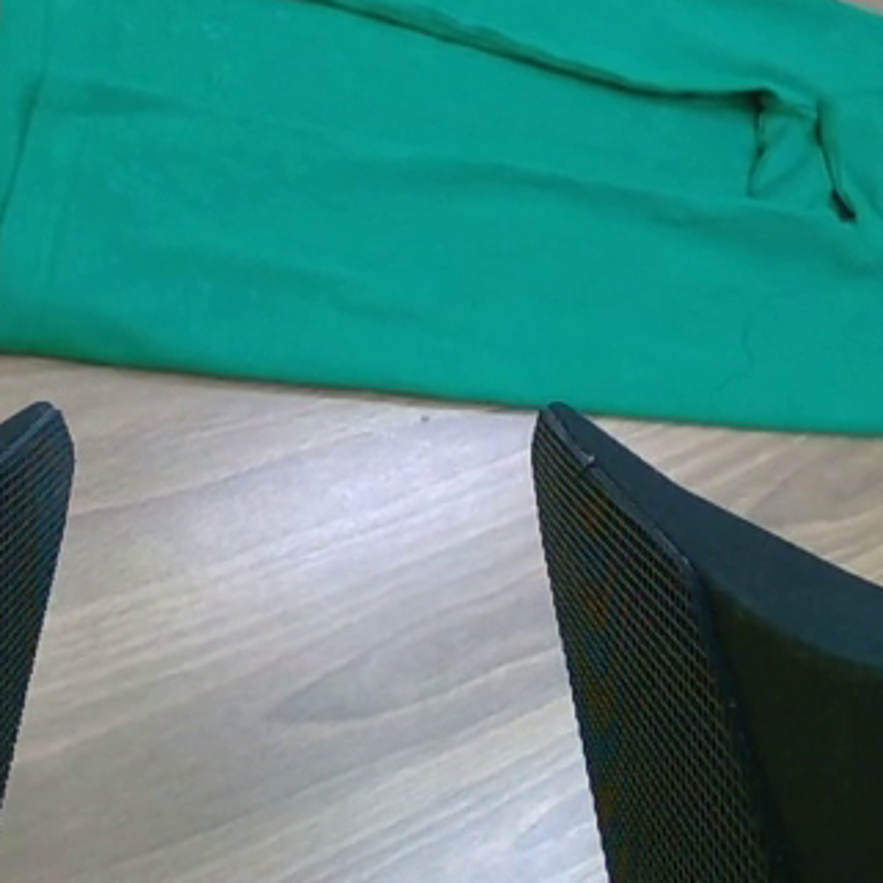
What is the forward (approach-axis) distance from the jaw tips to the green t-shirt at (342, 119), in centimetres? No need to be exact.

25 cm

